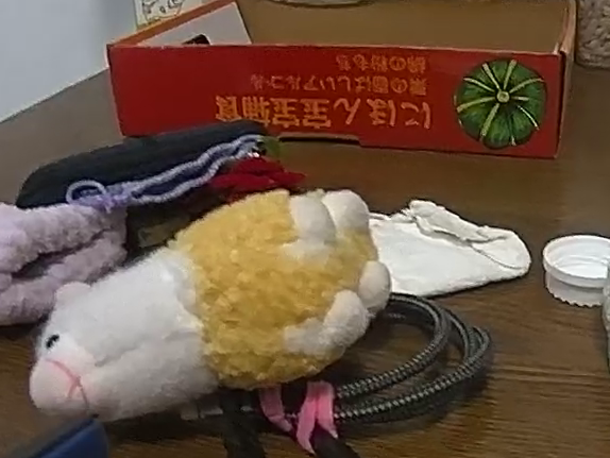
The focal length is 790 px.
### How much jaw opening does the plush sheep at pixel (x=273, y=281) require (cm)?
approx. 4.9 centimetres

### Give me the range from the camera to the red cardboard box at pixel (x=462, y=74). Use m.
approx. 0.492 metres

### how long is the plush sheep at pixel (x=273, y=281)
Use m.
approx. 0.119 metres

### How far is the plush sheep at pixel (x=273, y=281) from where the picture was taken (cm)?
approx. 23.3 centimetres

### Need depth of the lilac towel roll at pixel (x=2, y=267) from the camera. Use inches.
approx. 12.4 inches

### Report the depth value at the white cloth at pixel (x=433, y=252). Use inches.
approx. 14.6 inches

